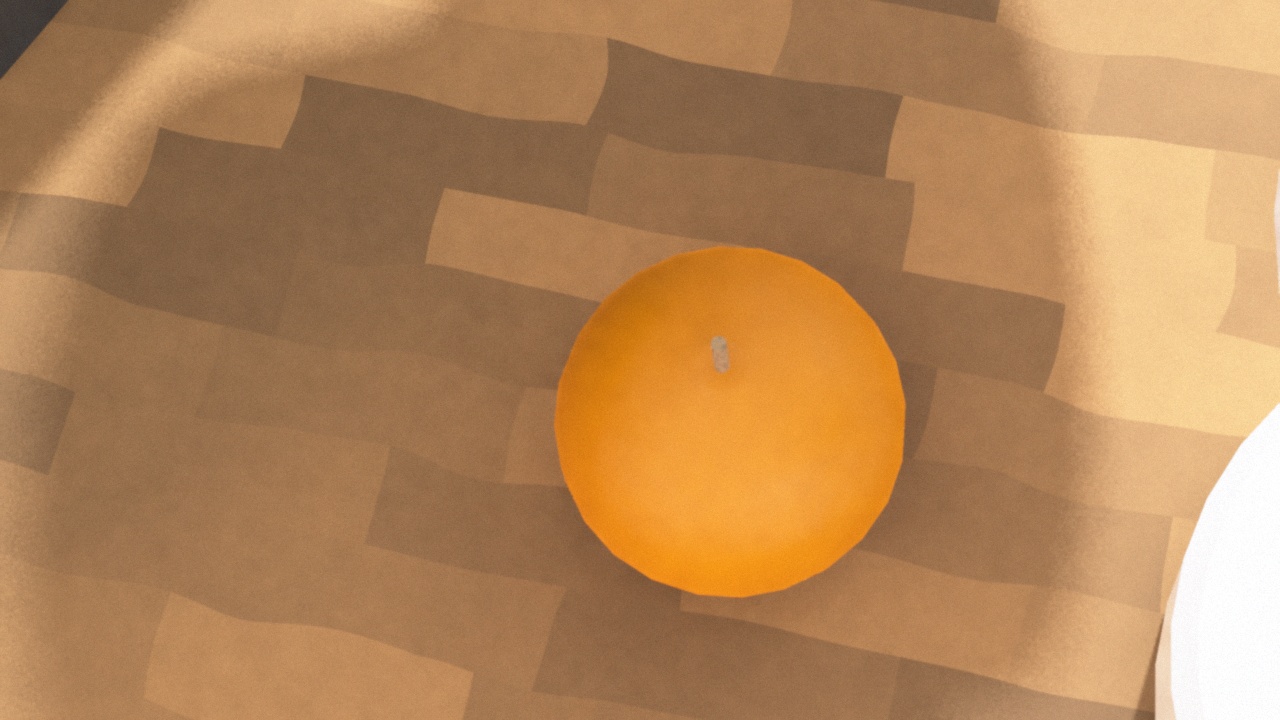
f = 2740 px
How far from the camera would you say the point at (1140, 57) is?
52.0 cm

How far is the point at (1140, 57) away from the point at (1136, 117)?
1.3 cm

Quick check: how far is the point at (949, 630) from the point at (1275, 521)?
6.4 cm

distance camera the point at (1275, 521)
45.0 cm

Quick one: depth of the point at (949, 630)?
48.3 cm

